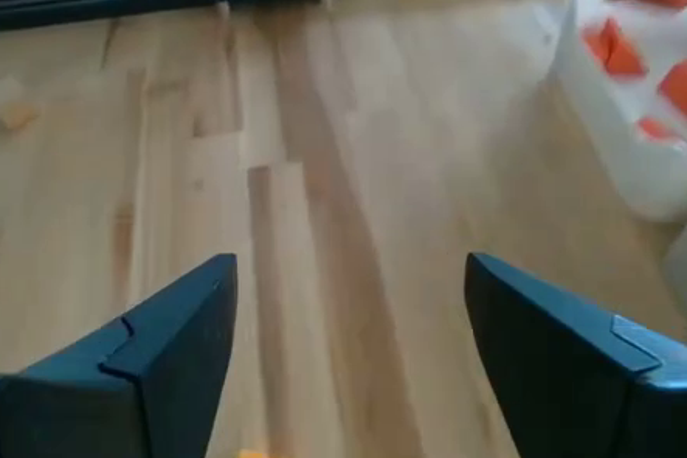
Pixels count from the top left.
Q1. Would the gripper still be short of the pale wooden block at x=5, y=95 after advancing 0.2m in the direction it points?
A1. yes

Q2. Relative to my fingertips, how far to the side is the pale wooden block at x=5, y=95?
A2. 27.1cm left

